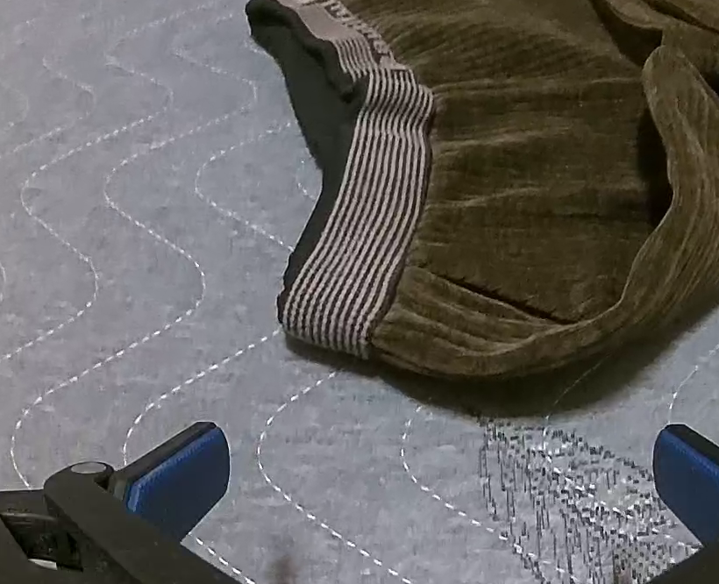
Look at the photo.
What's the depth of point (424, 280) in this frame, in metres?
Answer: 0.252 metres
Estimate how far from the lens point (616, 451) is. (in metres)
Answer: 0.226 metres
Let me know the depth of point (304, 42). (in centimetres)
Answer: 37.3 centimetres
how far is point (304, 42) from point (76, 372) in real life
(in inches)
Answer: 9.2 inches
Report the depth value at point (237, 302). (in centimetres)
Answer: 27.9 centimetres
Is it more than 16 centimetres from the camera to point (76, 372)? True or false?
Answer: true
